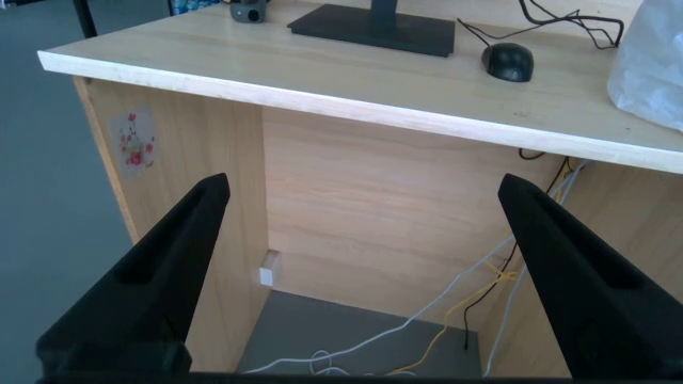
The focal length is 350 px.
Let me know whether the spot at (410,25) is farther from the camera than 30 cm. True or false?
True
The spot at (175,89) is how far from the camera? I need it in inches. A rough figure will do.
Approximately 13 in.
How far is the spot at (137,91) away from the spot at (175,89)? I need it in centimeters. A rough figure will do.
Just about 12 cm.
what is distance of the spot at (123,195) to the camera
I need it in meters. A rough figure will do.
About 0.43 m from the camera.
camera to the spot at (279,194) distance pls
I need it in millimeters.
929 mm.
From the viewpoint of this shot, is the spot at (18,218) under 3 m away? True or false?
True
